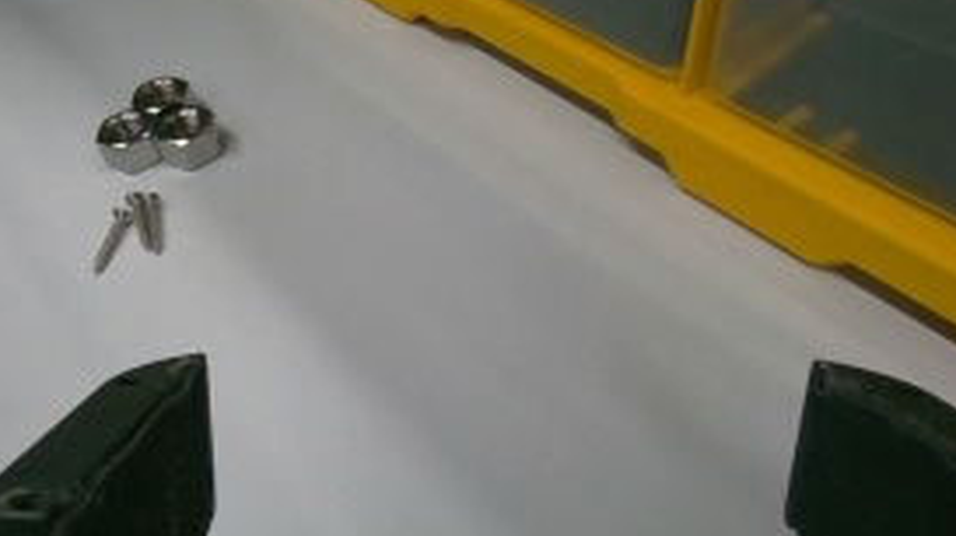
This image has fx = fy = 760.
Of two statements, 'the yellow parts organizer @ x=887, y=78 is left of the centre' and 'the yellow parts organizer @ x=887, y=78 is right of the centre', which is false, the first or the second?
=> the first
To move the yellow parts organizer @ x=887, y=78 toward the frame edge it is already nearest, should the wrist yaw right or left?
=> left
